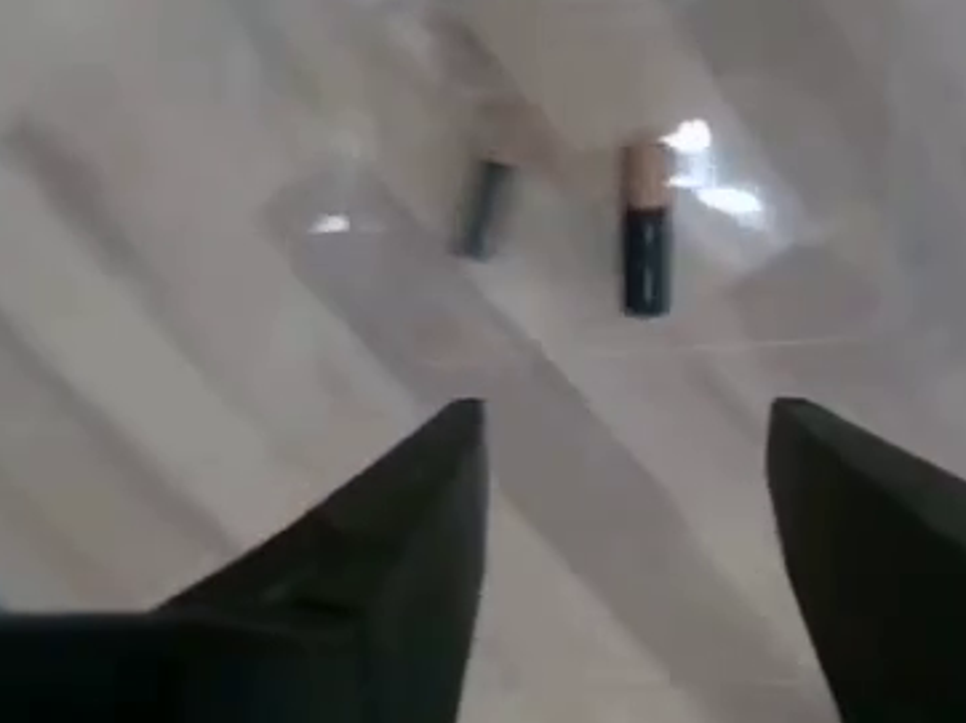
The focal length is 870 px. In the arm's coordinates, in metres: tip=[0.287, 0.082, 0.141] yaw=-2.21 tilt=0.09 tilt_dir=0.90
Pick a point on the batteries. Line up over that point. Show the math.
Batteries: pixel (641, 262)
Spot straight below the gripper: (641, 168)
Gap right in the image ~ 0.001 m
Gap up in the image ~ -0.028 m
Image right, in the arm's axes = (cos(yaw), sin(yaw)) = (cos(-2.21), sin(-2.21)) = (-0.597, -0.803)
Image up, in the arm's axes = (-sin(yaw), cos(yaw)) = (0.803, -0.597)
Move = gap right * image right + gap up * image up = 0.001 * (-0.597, -0.803) + (-0.028) * (0.803, -0.597) = (-0.023, 0.016) m
Target = tip + move = (0.287, 0.082) + (-0.023, 0.016) = (0.264, 0.098) m
Length of the move = sqrt((-0.023)**2 + 0.016**2) = 0.028 m
Lined up to begin with (within 0.02 m)? 0.028 >= 0.02, so no
